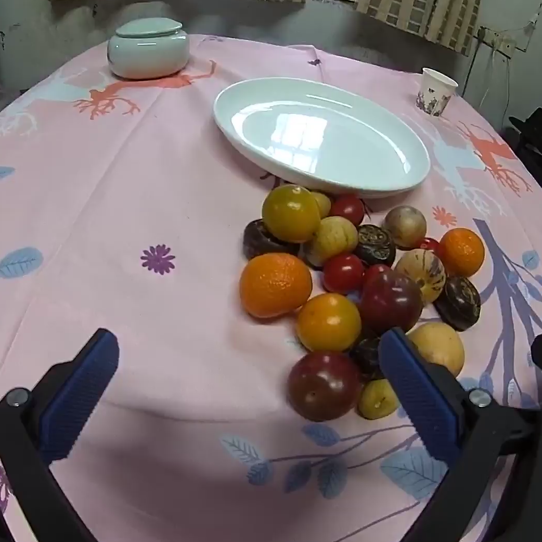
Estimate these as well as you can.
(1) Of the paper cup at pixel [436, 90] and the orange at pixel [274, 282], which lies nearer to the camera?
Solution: The orange.
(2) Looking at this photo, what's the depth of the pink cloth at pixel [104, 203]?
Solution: ~25.1 centimeters.
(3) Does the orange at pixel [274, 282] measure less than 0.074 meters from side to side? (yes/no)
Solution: Yes.
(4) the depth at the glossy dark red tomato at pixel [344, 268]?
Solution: ~21.3 centimeters.
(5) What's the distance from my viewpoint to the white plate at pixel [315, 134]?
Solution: ~36.0 centimeters.
